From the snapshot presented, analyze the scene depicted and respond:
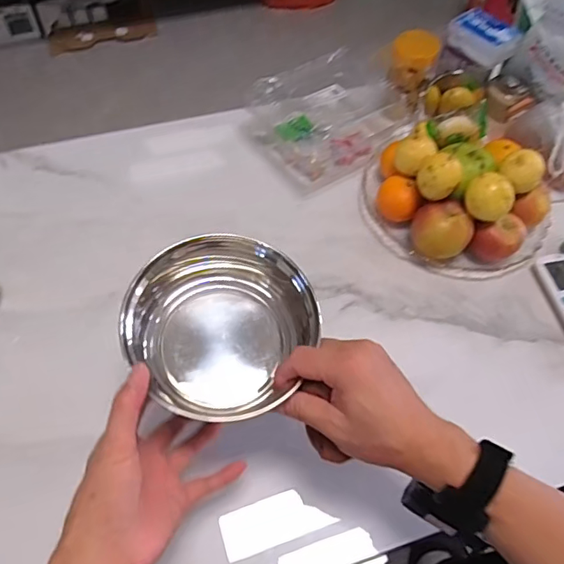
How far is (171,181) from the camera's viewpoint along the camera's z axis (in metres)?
0.72

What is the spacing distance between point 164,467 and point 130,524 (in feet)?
0.24

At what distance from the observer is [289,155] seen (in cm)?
73.8

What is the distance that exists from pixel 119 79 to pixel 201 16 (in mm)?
371

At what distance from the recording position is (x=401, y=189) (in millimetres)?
650

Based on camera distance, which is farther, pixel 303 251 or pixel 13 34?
pixel 13 34

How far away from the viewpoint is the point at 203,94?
1.43 m

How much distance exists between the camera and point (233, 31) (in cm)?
163.1

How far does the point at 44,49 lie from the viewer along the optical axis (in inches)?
58.47

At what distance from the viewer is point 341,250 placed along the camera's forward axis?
0.67 m

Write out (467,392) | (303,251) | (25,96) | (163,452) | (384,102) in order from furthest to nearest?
(25,96)
(384,102)
(303,251)
(467,392)
(163,452)

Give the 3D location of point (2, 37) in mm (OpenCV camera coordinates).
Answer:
(-809, -706, 1461)

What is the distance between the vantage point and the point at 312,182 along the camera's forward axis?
0.72m

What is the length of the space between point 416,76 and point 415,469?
1.937 feet

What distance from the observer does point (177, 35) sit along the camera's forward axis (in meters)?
1.53

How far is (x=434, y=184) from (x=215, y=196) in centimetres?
29.4

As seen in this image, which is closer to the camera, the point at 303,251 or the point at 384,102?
the point at 303,251

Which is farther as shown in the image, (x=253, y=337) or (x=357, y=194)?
(x=357, y=194)

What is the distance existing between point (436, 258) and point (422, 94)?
272 mm

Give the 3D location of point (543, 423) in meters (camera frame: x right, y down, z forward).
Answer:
(0.306, 0.166, 0.591)

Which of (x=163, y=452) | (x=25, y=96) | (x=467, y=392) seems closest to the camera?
(x=163, y=452)

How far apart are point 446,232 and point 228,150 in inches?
13.39

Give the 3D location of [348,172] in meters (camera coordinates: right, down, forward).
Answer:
(0.095, -0.156, 0.722)
